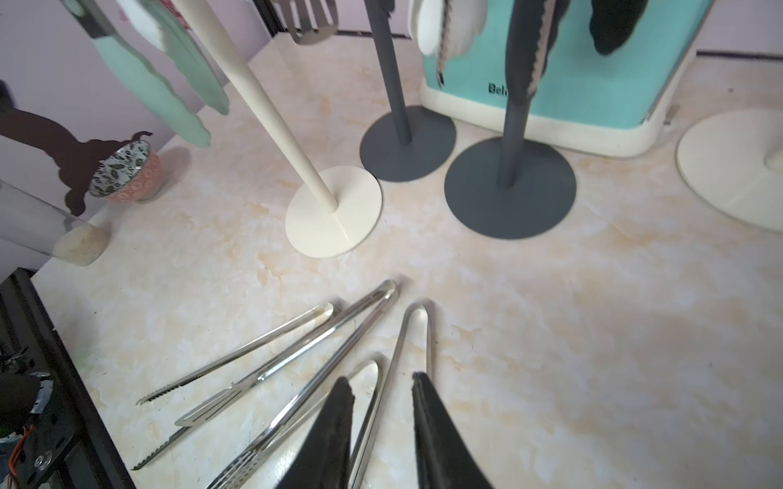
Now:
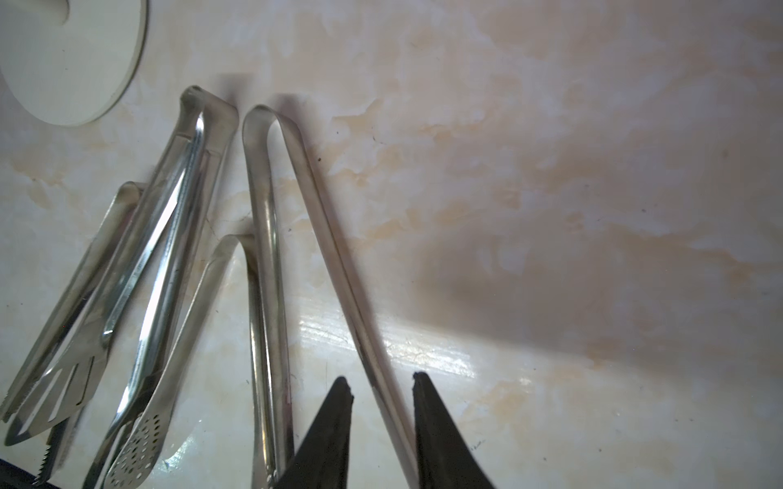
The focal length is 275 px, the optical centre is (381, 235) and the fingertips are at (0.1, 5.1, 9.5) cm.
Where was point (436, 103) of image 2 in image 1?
[513, 347]
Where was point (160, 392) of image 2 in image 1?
[273, 442]
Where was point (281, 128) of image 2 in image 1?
[426, 317]
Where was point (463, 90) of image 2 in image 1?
[529, 348]
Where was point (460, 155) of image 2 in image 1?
[521, 383]
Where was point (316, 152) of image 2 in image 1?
[436, 337]
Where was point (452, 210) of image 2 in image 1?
[510, 416]
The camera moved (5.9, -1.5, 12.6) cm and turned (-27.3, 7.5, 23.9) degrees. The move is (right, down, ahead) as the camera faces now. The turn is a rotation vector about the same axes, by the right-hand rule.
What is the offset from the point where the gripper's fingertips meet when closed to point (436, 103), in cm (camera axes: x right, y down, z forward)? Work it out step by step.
In image 1: (513, 347)
Lens distortion: small, but non-square pixels can throw off triangulation
Depth: about 13.6 cm
Right of the camera: about 2.7 cm
Down from the camera: about -6.1 cm
Offset = (right, down, depth) - fingertips = (2.7, -6.1, 13.6) - (0.1, 5.1, 9.5) = (2.6, -11.2, 4.1) cm
Between the fingers? no
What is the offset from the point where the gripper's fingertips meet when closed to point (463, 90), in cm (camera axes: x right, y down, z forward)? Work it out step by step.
In image 1: (529, 348)
Lens distortion: small, but non-square pixels can throw off triangulation
Depth: about 13.3 cm
Right of the camera: about 4.0 cm
Down from the camera: about -6.5 cm
Offset = (right, down, depth) - fingertips = (4.0, -6.5, 13.3) - (0.1, 5.1, 9.5) = (3.9, -11.6, 3.8) cm
Between the fingers? no
